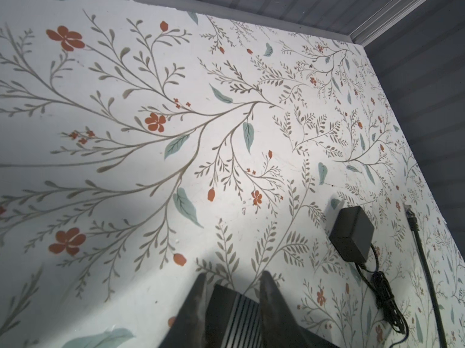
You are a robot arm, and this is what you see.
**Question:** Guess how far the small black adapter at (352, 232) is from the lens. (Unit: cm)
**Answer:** About 22 centimeters.

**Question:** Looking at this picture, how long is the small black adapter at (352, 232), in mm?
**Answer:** That's around 61 millimeters.

